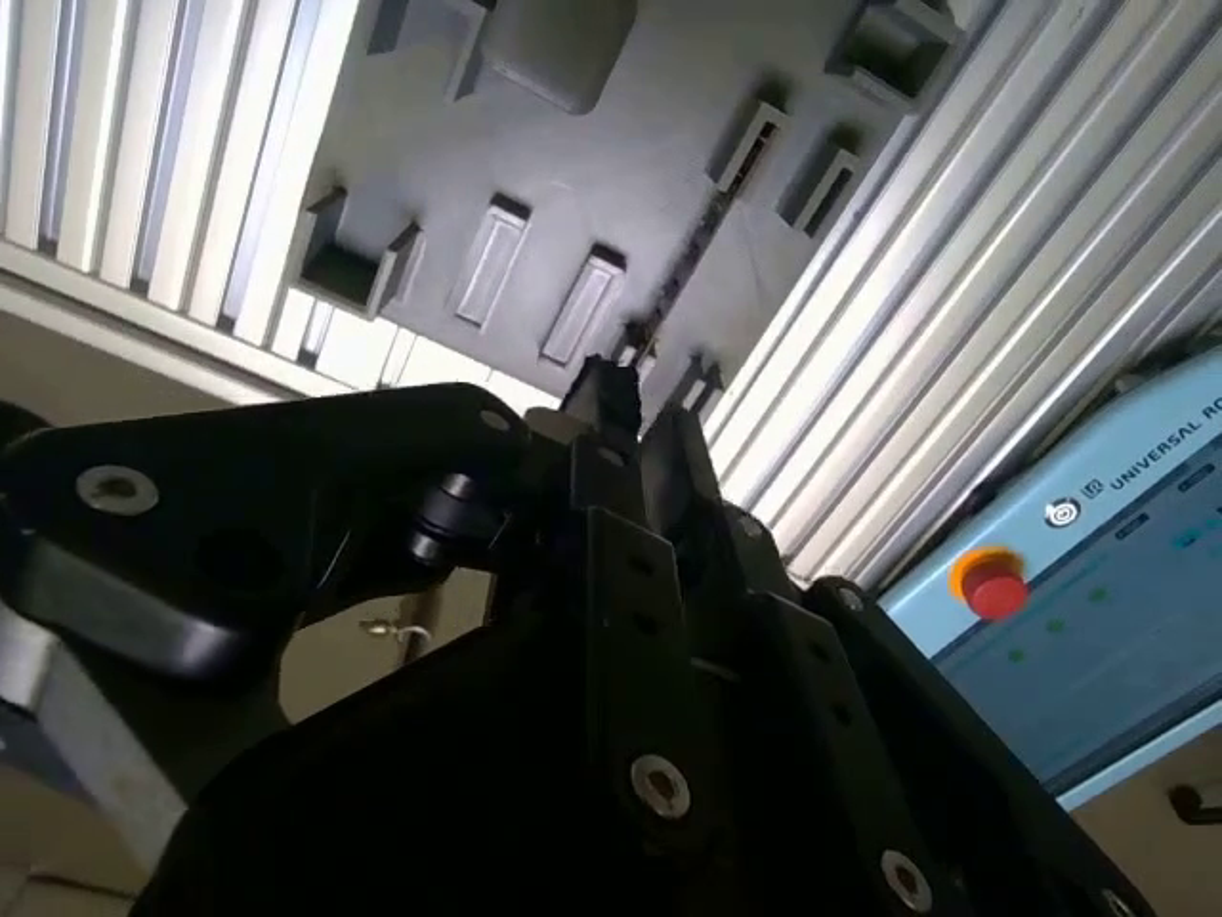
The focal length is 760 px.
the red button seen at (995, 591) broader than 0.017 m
Yes
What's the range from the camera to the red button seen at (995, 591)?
Around 37.5 cm.
